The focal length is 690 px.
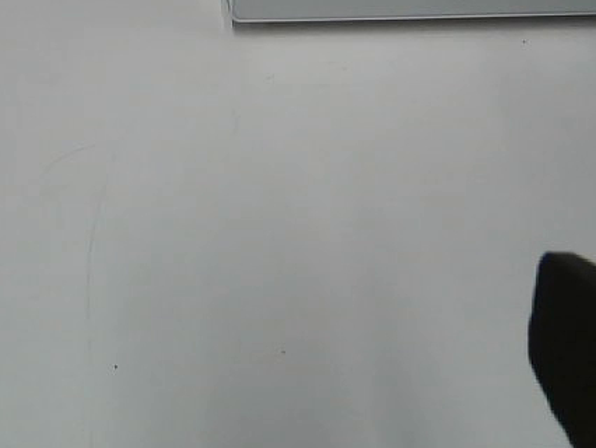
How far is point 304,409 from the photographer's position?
0.378 m

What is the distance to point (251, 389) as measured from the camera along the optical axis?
38.1cm

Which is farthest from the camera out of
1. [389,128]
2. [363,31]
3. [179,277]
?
[363,31]

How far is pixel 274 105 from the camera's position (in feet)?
1.639

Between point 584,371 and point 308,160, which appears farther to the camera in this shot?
point 308,160

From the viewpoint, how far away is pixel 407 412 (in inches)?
15.06

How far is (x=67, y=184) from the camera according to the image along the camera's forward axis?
17.56 inches

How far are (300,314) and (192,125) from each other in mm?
162

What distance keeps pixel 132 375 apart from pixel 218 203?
122mm

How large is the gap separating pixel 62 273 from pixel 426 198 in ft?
0.773

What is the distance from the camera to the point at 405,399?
0.386 metres

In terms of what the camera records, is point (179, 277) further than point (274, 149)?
No

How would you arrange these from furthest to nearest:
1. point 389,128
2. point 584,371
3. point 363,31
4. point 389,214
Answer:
point 363,31 > point 389,128 > point 389,214 > point 584,371

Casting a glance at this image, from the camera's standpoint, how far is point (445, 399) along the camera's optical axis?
0.388 meters

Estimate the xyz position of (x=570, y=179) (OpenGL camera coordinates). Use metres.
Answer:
(0.184, 0.031, -0.481)

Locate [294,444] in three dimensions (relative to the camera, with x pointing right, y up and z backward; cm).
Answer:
(-0.2, -11.2, -36.8)

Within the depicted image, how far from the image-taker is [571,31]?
1.874 feet

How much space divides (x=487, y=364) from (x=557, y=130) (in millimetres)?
196

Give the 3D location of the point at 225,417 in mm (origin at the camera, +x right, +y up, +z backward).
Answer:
(-38, -100, -372)

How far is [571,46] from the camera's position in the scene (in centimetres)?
56.0

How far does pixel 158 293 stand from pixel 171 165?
96 millimetres

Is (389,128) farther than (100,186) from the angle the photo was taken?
Yes

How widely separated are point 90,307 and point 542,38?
409mm
